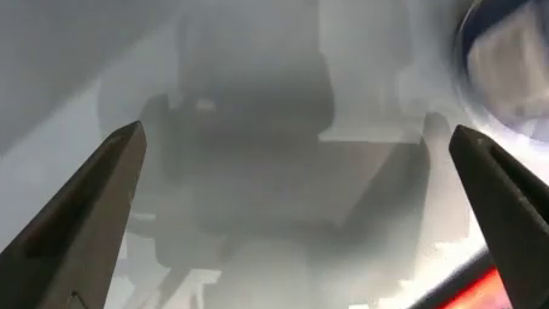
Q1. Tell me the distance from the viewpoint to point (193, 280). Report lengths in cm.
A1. It's 14.2 centimeters away.

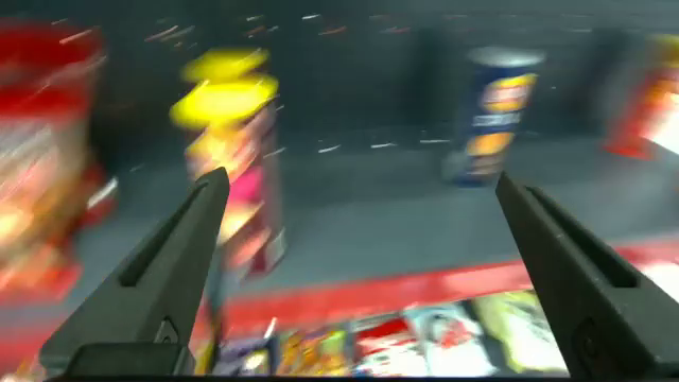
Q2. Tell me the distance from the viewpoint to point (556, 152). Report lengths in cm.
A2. It's 67.7 centimeters away.

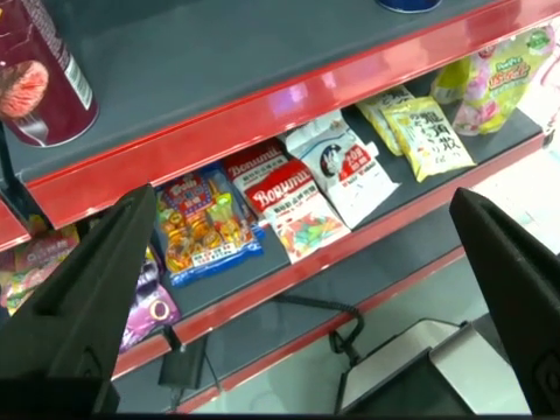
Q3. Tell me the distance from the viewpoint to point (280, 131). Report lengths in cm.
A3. It's 32.9 centimeters away.

